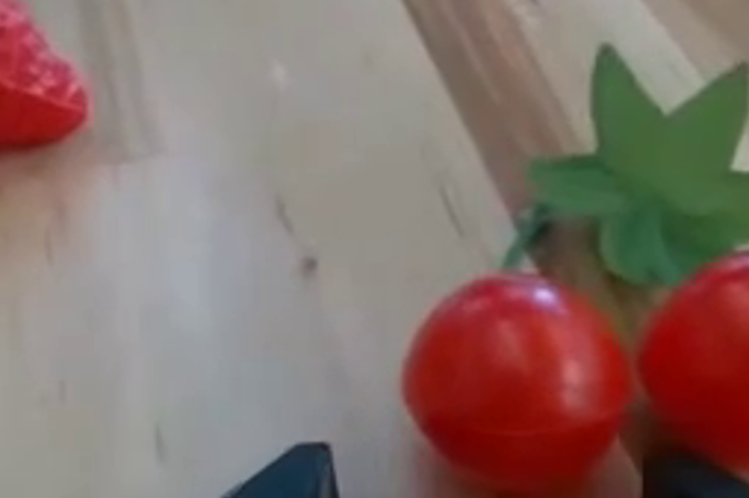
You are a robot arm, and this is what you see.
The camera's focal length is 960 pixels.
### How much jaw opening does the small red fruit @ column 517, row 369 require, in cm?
It measures about 2.6 centimeters.

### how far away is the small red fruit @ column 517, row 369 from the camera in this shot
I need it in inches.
It's about 4.3 inches away.

